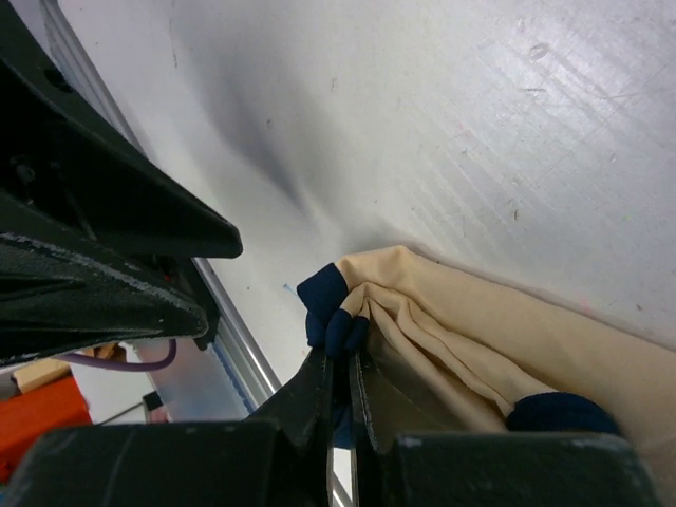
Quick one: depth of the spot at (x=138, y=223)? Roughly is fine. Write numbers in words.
Fifteen centimetres.
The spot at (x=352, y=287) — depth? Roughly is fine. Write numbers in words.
Fourteen centimetres.
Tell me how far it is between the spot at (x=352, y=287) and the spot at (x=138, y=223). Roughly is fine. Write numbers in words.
Eight centimetres.
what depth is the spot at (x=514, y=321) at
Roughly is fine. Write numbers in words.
Ten centimetres.
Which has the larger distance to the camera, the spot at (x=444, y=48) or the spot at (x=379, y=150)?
The spot at (x=379, y=150).
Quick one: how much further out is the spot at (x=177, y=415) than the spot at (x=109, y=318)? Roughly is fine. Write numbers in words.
Forty-nine centimetres.
